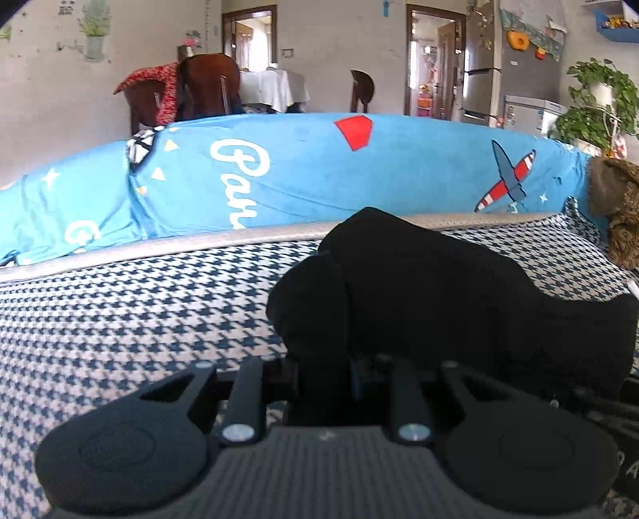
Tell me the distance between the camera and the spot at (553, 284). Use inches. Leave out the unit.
12.8
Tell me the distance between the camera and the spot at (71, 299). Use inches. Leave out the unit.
11.9
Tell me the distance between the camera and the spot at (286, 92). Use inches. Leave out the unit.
64.3
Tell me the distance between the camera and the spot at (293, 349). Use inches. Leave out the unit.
4.9
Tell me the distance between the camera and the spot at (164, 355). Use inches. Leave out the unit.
9.9
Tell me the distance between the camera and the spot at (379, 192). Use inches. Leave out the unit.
17.6
